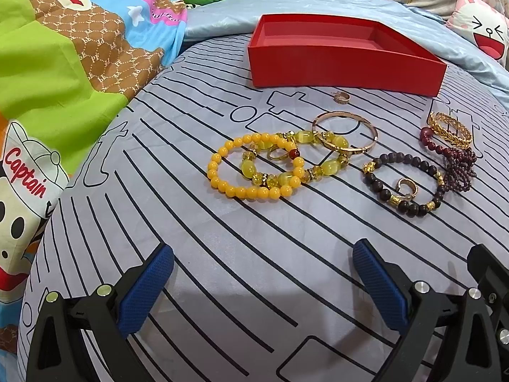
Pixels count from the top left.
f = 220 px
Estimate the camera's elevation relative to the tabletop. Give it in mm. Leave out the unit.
120

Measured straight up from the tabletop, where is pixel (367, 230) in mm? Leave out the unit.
0

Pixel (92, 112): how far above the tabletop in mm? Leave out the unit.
16

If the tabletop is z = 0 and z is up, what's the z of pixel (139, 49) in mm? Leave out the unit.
38

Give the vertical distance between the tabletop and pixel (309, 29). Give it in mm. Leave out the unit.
15

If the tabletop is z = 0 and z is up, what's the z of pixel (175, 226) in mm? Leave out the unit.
0

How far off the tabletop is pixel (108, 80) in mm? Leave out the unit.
26

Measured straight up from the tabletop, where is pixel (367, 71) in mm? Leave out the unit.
26

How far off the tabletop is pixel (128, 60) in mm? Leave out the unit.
31

